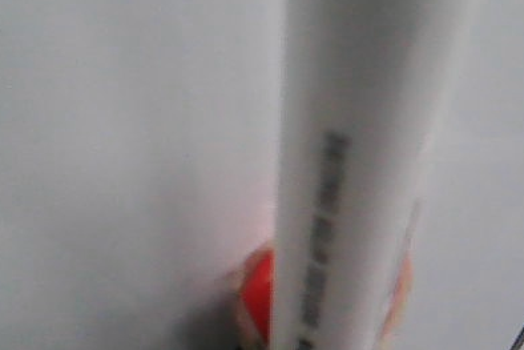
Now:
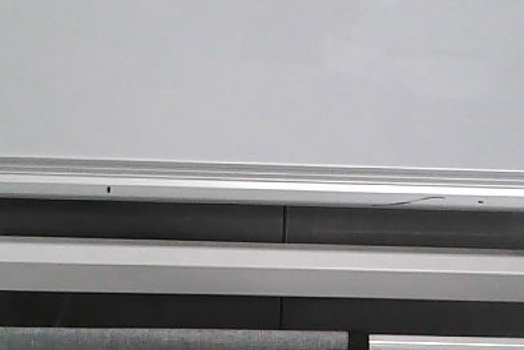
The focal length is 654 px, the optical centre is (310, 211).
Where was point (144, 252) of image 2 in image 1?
out of view
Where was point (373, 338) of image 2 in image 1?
out of view
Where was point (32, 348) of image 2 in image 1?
out of view
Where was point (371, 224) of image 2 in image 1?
out of view
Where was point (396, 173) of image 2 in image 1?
out of view
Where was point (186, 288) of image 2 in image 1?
out of view
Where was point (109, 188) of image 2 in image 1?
out of view
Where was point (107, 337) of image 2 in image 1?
out of view
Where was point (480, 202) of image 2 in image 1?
out of view
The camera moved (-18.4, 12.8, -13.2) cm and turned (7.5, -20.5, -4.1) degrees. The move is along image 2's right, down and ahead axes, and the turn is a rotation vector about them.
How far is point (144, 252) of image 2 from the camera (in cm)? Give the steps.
Same point in image 1: out of view, so can't triangulate
Depth ≈ 31.6 cm
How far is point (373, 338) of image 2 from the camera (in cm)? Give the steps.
Same point in image 1: out of view, so can't triangulate
Depth ≈ 35.2 cm
